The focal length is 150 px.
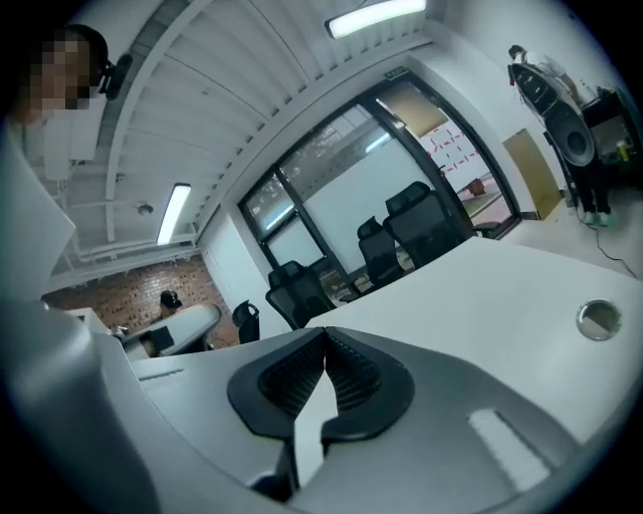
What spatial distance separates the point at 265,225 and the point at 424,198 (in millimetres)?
2075

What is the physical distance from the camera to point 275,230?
7.105ft

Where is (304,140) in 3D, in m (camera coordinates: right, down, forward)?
(-0.248, -1.573, 1.803)

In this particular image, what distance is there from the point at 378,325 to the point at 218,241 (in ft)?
8.983

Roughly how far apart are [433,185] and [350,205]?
3.307 ft

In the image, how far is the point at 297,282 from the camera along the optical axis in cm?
128.1

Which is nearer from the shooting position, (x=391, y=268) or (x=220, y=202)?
(x=391, y=268)

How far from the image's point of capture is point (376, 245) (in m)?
1.461

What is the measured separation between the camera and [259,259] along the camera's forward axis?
2.141 m

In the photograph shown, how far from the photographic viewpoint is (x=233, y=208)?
7.280 ft

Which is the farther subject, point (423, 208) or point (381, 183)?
point (381, 183)

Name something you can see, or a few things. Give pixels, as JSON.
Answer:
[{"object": "ring", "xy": [601, 317]}]

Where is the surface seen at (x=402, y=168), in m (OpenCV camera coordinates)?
(0.917, -0.991, 1.502)

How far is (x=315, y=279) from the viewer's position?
4.303ft

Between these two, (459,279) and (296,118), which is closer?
(459,279)

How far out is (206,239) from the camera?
95.06 inches

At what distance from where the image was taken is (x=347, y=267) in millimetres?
1926

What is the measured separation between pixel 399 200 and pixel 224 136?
2.018 meters
